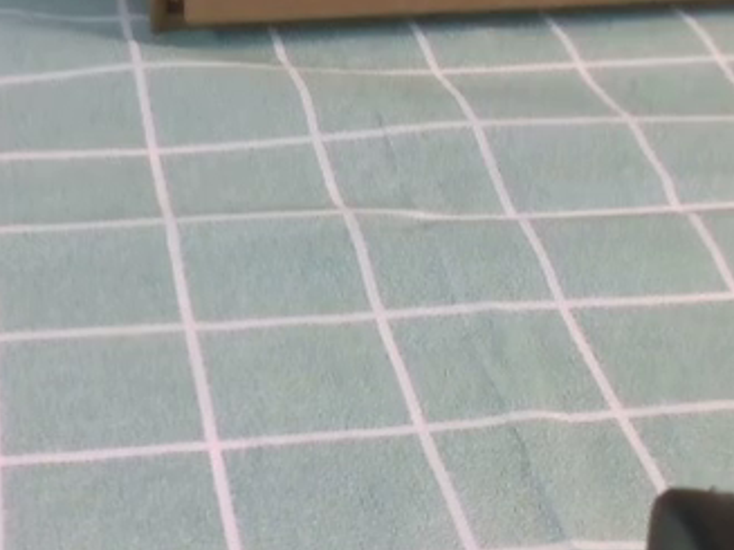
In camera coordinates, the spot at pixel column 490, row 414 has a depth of 31 centimetres.
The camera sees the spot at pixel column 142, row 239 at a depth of 35 centimetres.
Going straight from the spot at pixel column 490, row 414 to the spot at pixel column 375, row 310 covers 4 centimetres.
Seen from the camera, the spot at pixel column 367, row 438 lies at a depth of 30 centimetres.
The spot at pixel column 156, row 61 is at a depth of 42 centimetres.
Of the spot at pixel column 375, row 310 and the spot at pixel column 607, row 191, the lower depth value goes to the spot at pixel column 375, row 310.
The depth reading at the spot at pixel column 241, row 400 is 31 centimetres.
